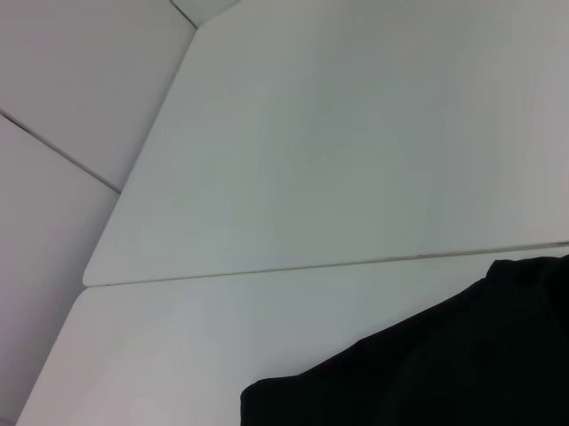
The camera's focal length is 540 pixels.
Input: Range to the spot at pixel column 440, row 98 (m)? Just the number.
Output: 0.538
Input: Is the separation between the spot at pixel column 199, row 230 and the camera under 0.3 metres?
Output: no
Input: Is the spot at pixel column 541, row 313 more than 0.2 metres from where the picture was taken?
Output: yes
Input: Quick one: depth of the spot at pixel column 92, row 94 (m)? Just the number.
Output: 0.885
